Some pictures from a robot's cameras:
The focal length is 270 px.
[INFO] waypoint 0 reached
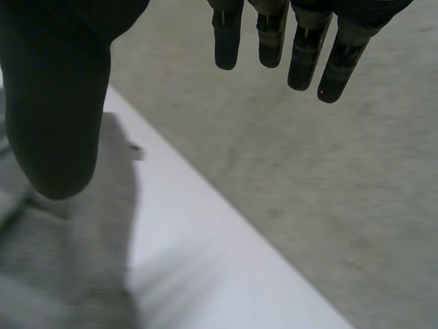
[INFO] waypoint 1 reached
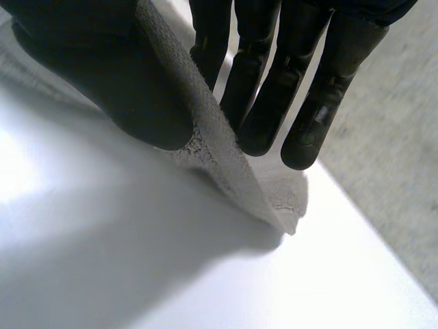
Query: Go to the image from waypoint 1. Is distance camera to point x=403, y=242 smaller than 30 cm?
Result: no
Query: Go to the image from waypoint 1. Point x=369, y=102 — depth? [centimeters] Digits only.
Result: 50.5
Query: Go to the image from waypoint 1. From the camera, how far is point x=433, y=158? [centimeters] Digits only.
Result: 45.6
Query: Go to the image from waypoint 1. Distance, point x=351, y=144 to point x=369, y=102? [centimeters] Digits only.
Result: 8.3
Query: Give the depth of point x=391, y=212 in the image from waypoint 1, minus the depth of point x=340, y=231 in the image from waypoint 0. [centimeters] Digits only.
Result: -12.3
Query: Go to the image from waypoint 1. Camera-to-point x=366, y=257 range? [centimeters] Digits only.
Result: 39.6
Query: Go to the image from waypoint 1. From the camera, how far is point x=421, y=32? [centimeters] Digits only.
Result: 45.4
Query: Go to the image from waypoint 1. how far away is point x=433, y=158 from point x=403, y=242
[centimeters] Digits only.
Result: 16.1
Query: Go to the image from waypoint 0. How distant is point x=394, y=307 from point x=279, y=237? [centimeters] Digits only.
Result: 27.8
